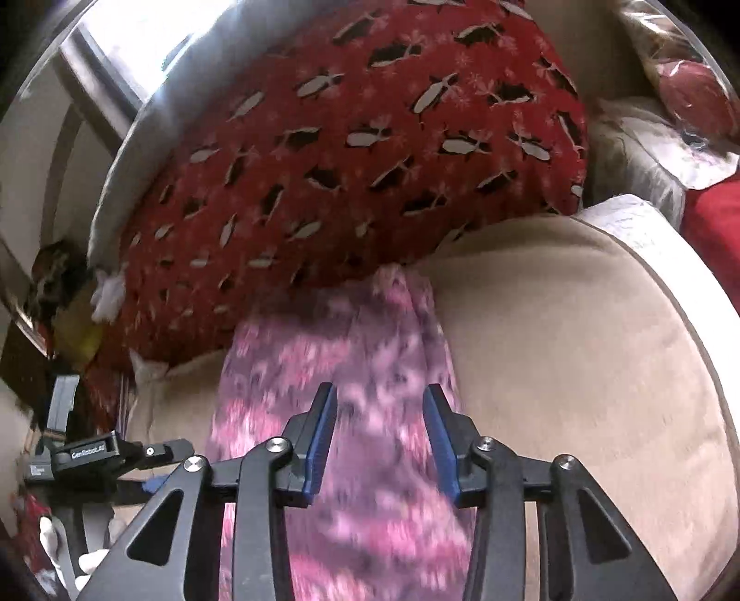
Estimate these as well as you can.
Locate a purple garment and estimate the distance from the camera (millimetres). column 351, row 416, 171 mm
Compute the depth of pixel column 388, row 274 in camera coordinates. Roughly 224 mm
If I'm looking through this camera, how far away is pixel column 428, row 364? Roughly 179 mm
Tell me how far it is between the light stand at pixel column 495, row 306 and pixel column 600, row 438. No light stand in view
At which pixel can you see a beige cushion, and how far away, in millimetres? column 577, row 351, 136 mm
